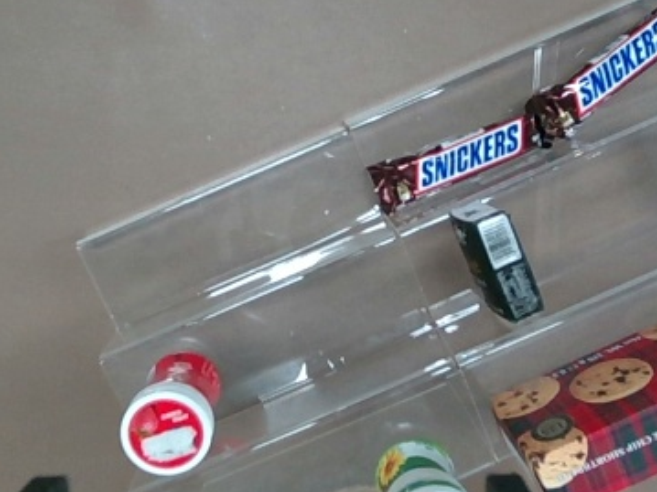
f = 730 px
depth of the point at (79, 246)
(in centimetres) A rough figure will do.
57
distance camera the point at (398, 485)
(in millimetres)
363
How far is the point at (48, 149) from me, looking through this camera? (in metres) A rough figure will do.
0.56
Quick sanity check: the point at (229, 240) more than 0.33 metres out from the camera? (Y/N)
Y.
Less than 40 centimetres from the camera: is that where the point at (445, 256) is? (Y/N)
N.
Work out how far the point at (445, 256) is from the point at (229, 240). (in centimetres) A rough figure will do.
18
